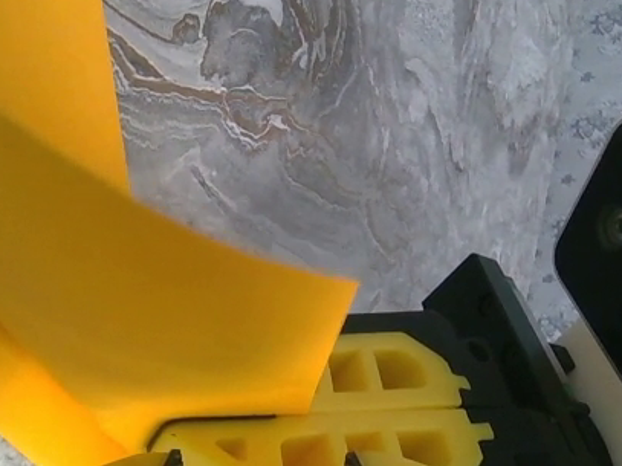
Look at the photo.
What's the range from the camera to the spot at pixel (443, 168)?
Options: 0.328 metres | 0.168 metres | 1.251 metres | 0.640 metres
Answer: 0.328 metres
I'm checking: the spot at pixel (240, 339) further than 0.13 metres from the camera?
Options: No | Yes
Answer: No
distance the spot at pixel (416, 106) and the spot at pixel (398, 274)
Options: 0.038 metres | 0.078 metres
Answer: 0.078 metres
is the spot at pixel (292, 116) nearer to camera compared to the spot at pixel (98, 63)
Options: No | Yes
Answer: No
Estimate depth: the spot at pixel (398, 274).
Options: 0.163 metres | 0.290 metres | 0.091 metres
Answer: 0.290 metres
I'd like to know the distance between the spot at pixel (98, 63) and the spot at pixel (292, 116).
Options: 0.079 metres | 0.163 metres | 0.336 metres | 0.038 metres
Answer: 0.079 metres
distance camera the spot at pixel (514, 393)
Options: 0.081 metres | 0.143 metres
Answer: 0.143 metres
